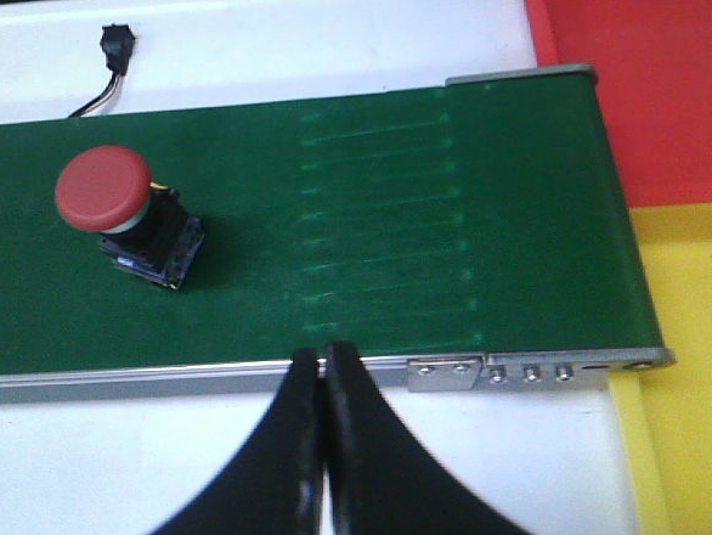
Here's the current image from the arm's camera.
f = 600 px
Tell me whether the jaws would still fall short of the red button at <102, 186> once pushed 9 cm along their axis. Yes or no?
yes

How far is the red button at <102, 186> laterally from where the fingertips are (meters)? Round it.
left 0.09 m

